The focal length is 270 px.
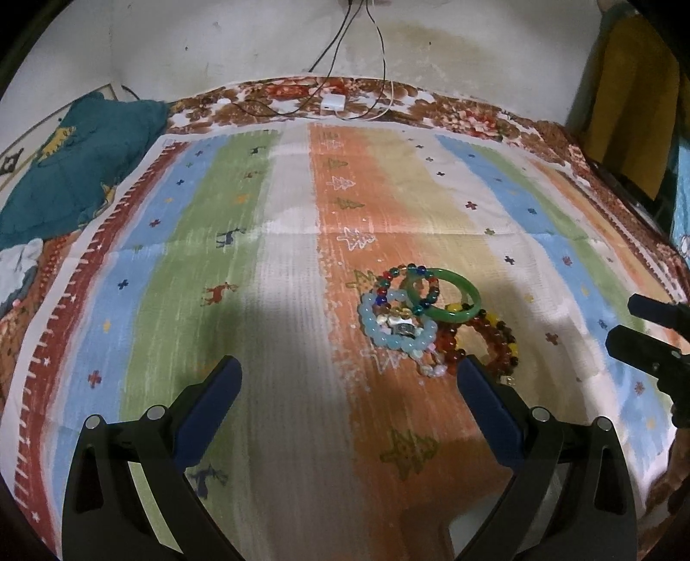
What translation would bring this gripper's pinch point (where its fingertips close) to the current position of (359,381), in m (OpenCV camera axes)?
(0.007, 0.035, 0.055)

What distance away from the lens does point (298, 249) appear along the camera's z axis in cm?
27.1

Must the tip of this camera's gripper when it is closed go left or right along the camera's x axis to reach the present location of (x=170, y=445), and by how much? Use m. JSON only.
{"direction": "left", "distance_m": 0.050}

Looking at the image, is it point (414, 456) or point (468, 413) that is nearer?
point (414, 456)

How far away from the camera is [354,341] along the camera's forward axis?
208 millimetres

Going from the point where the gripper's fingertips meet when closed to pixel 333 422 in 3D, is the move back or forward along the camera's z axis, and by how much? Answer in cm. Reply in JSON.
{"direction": "forward", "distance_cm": 3.3}

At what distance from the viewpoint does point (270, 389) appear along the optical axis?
173 millimetres

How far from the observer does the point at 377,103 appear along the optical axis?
2.207ft

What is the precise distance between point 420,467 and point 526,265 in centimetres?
27.7

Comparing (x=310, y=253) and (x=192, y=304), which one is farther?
(x=310, y=253)

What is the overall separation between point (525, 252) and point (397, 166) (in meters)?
0.258

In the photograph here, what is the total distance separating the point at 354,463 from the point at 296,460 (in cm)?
3.7

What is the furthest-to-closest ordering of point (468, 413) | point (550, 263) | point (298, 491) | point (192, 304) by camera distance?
point (550, 263) → point (192, 304) → point (468, 413) → point (298, 491)

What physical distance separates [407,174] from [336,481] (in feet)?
1.415

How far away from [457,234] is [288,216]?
21.2cm

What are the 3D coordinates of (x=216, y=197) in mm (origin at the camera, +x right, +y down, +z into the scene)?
(-188, -123, 326)

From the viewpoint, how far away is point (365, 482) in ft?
0.451

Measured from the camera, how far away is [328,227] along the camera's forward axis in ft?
0.978

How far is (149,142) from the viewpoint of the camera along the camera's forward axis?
44.5 centimetres

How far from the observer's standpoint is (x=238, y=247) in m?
0.265

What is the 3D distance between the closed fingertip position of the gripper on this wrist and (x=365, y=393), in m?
0.066

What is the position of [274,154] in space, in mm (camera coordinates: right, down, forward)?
(-135, -237, 424)

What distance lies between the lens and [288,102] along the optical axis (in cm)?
63.9

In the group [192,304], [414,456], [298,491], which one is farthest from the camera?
[192,304]

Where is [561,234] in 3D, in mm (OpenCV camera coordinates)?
(380, -92, 359)

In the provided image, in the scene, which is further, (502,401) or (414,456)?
(414,456)

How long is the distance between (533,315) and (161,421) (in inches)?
12.52
